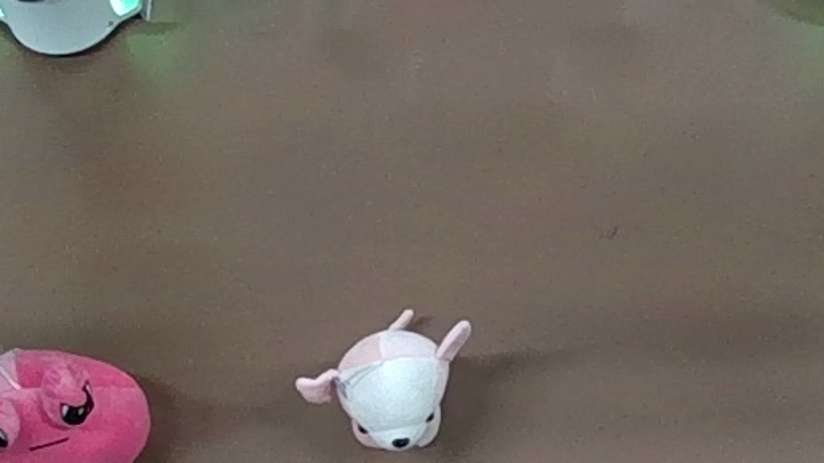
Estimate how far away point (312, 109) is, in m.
1.263
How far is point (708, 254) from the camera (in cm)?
118.6
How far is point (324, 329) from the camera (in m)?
1.161
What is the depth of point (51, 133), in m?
1.257
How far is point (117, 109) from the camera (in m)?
1.269
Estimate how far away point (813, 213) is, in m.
1.201
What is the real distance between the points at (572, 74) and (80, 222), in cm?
60.4
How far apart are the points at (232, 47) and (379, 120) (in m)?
0.214
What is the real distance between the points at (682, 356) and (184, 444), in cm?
54.3
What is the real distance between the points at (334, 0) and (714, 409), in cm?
69.1
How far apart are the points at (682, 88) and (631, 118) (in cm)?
7.7
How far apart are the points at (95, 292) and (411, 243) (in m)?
0.360
